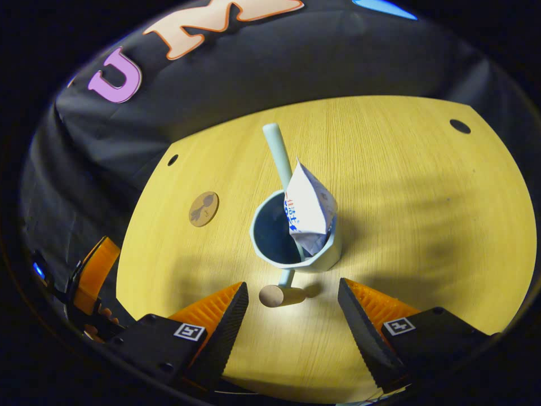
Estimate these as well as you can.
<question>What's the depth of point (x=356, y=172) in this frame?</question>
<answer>I'd say 0.249 metres.</answer>
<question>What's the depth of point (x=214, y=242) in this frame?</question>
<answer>I'd say 0.282 metres.</answer>
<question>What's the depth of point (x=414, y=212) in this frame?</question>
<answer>I'd say 0.181 metres.</answer>
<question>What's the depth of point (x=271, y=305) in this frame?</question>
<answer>I'd say 0.121 metres.</answer>
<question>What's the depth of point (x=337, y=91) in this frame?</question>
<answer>I'd say 0.354 metres.</answer>
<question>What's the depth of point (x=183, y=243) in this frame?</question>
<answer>I'd say 0.314 metres.</answer>
